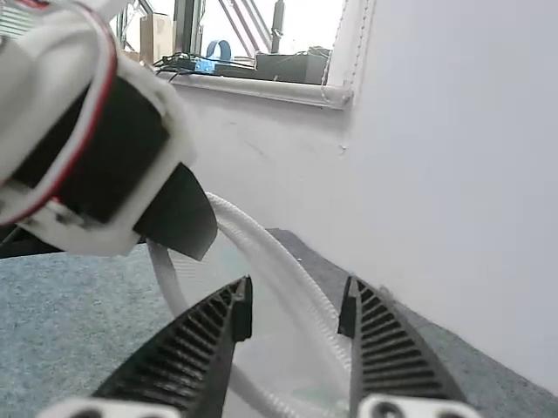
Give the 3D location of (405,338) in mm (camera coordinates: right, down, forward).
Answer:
(29, 31, 96)

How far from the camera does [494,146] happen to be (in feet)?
1.331

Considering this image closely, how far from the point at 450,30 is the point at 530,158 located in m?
0.166

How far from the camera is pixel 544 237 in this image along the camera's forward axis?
0.376 meters

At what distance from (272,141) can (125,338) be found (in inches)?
16.33

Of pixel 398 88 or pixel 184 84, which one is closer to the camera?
pixel 398 88

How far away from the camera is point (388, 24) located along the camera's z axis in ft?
1.618

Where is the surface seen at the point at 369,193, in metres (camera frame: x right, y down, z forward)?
(0.112, -0.022, 0.536)

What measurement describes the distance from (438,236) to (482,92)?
16.4 centimetres

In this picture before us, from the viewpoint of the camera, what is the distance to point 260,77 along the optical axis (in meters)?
0.713

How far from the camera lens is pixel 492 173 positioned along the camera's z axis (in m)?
0.409

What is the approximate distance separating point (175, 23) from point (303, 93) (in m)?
0.758

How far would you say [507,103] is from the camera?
0.392 metres

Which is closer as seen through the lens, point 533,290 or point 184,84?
point 533,290

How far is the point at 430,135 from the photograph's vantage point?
460mm

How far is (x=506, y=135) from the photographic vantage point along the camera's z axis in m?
0.396

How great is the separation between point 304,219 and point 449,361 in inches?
12.22

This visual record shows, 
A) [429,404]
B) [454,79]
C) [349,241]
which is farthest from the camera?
[349,241]

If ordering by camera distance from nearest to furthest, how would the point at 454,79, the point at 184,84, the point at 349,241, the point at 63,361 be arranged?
the point at 63,361
the point at 454,79
the point at 349,241
the point at 184,84

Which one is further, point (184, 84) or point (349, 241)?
point (184, 84)

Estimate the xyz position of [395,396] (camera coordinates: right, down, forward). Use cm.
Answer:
(2.1, 3.7, 7.8)

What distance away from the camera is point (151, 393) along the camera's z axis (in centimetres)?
7.8

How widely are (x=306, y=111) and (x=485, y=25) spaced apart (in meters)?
0.281
